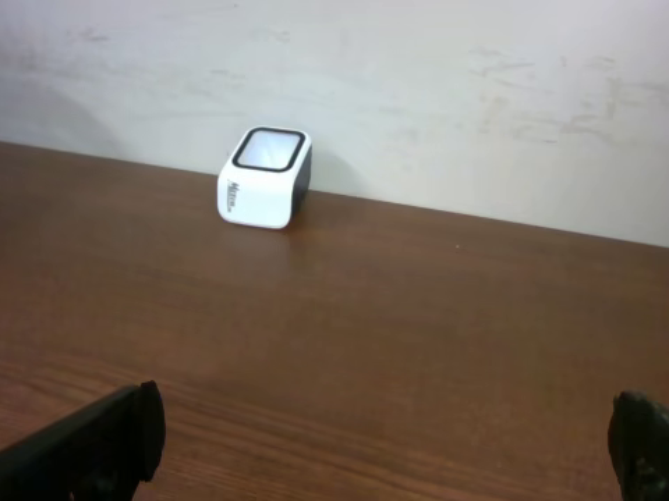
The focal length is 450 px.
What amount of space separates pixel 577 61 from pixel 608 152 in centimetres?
11.6

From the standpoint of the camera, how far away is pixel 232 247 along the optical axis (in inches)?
20.15

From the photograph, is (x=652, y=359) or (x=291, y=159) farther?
(x=291, y=159)

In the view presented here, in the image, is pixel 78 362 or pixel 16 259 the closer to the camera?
pixel 78 362

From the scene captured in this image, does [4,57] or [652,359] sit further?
[4,57]

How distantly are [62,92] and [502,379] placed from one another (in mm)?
744

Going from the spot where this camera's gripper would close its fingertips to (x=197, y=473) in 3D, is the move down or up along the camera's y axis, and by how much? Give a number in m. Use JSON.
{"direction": "down", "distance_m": 0.096}

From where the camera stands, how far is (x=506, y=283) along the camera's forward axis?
1.524 ft

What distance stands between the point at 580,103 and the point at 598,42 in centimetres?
6.7

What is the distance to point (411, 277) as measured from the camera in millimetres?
469

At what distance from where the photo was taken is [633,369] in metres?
0.355

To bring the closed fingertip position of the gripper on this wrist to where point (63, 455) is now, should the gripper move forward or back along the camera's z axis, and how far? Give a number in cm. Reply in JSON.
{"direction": "back", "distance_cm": 2.1}

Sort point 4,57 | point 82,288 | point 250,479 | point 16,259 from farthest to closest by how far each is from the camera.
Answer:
1. point 4,57
2. point 16,259
3. point 82,288
4. point 250,479

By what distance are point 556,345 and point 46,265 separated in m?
0.488

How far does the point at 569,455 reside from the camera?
11.17 inches

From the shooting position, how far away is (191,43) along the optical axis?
622 mm

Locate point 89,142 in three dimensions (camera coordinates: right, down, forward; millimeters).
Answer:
(-384, -171, 748)

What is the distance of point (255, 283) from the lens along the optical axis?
44.9 cm

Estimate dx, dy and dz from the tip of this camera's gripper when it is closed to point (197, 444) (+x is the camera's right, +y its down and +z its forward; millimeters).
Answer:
(-93, 87, 195)

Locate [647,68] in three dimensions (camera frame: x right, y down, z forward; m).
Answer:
(0.346, -0.202, 0.466)

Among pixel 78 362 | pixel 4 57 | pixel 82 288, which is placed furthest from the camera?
pixel 4 57

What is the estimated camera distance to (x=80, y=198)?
0.608 meters

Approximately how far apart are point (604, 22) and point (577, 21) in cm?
2.7

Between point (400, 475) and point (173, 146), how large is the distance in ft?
1.957

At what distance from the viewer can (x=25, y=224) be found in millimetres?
540

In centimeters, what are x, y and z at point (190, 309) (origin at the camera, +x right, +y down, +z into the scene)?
(-12.5, 5.2, 40.9)

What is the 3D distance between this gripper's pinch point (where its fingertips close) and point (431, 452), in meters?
0.219
